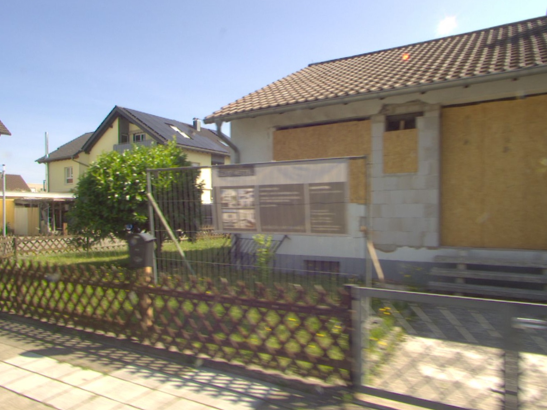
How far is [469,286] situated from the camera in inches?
279

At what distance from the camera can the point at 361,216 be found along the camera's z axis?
26.5 ft

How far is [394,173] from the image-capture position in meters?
7.81

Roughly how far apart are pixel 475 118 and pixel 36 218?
27.3 m

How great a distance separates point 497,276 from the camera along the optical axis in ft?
20.6

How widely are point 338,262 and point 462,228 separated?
7.70 ft

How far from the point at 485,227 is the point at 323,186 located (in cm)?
393

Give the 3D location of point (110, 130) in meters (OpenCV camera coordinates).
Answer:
(-15.65, -6.85, 38.76)

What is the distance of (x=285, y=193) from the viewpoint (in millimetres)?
5224

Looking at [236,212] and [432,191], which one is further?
[432,191]

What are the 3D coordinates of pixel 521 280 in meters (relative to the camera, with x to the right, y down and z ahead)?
(3.60, 1.06, 6.05)

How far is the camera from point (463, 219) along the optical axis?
7481 mm

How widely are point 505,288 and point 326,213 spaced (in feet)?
12.7

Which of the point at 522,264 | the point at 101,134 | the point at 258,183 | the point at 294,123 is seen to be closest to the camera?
the point at 258,183

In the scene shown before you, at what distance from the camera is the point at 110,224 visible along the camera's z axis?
26.7ft

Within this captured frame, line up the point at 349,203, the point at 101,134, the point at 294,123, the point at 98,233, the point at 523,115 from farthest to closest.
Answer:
the point at 101,134, the point at 294,123, the point at 98,233, the point at 523,115, the point at 349,203

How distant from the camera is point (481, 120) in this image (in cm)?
737

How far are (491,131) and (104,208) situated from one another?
728 centimetres

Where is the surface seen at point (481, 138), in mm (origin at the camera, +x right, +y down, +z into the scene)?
(3656, -1121, 7357)

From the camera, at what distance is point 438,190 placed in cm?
744

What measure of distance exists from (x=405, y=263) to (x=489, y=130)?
2.67 m

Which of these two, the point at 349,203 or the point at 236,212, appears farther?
the point at 236,212

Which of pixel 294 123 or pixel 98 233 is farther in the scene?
pixel 294 123
